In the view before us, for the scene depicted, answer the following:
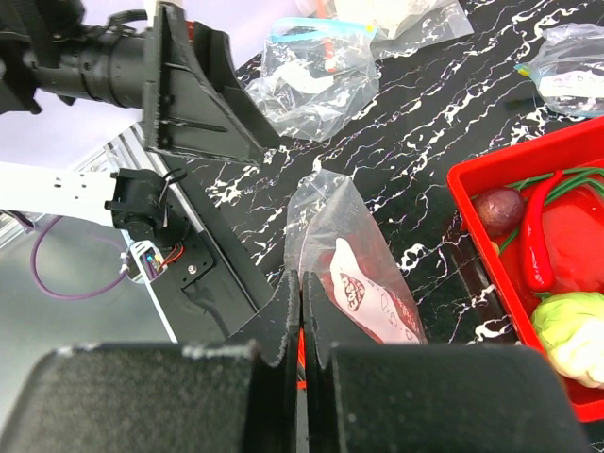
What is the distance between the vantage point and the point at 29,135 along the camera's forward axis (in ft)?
2.231

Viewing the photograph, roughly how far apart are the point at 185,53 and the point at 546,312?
1.329 feet

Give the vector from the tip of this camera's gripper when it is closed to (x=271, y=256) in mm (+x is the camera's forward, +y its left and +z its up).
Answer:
(416, 51, -20)

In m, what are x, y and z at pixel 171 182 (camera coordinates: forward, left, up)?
(0.572, 0.208, 0.074)

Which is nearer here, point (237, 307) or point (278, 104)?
point (237, 307)

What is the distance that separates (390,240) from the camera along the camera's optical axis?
1.719ft

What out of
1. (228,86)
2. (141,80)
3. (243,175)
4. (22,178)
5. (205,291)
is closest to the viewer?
(141,80)

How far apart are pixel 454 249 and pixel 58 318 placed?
2.130ft

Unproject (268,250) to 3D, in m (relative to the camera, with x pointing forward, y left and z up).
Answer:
(0.570, 0.057, -0.031)

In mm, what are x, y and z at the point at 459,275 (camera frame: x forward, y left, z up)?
(479, -199, -58)

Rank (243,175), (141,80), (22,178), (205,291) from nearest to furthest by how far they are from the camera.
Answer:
(141,80), (22,178), (205,291), (243,175)

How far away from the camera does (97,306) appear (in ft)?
2.014

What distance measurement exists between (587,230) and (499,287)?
171 mm

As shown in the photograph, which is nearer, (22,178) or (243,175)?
(22,178)

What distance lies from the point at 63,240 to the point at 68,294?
0.394 ft

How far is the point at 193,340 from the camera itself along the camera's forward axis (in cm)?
53.9

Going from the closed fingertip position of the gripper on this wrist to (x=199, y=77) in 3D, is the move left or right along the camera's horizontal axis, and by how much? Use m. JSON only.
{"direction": "left", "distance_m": 0.072}

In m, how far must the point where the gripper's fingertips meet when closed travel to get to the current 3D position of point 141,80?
0.226

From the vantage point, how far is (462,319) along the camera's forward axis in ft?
1.496

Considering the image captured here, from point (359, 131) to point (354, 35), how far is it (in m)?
0.150

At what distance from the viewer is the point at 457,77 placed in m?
0.606

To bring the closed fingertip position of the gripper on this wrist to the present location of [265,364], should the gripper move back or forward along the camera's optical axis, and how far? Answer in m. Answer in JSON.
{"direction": "back", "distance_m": 0.108}

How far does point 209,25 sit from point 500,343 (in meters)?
0.742

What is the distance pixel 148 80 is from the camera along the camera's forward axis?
0.253 metres

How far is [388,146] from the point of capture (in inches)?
23.14

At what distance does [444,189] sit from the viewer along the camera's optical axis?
1.747ft

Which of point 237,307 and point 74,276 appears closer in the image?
point 237,307
